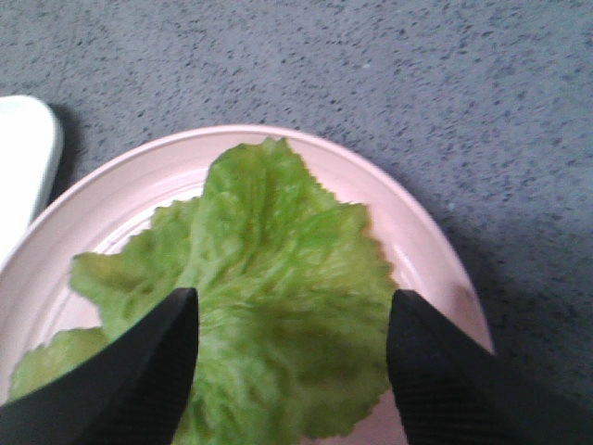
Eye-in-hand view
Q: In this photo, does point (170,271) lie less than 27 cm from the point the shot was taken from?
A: Yes.
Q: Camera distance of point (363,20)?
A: About 23.8 cm.
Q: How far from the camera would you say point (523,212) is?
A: About 18.0 cm.
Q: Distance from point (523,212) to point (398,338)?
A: About 10.1 cm.
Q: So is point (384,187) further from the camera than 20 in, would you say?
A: No.
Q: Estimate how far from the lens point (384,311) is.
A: About 16.3 cm.
